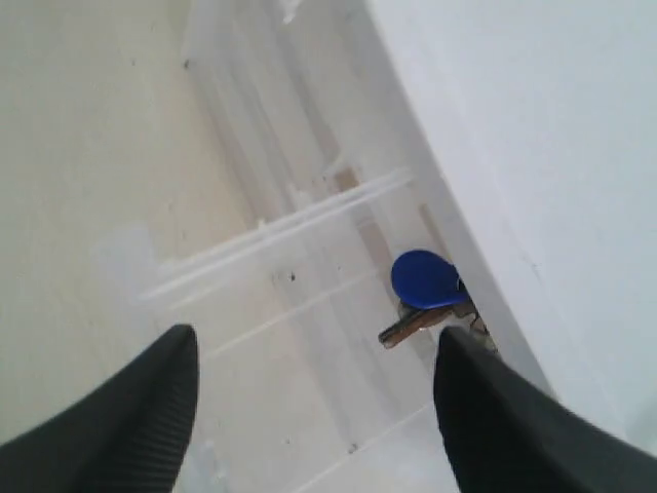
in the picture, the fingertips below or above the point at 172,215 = below
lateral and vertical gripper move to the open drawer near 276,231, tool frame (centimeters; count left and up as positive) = [3.8, -7.7]
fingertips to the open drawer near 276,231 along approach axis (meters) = 0.285
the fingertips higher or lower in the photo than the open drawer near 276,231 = lower
